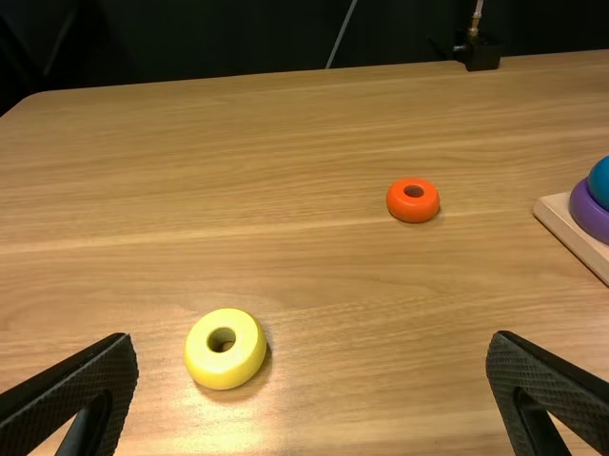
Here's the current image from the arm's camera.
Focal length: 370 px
The estimated depth of the point at (x=56, y=149) from the camera is 17.1 inches.
From the lens, the point at (x=245, y=343) is about 8.4 inches away.
Measured point to point, the point at (x=370, y=30) and the point at (x=351, y=29) are 1.3 inches apart.
Between the point at (x=243, y=422) and the point at (x=518, y=317), the distance is 7.1 inches.
Along the camera's viewing axis, the point at (x=518, y=317) is 9.4 inches out.
The camera is separated from the point at (x=370, y=30) by 24.3 inches.
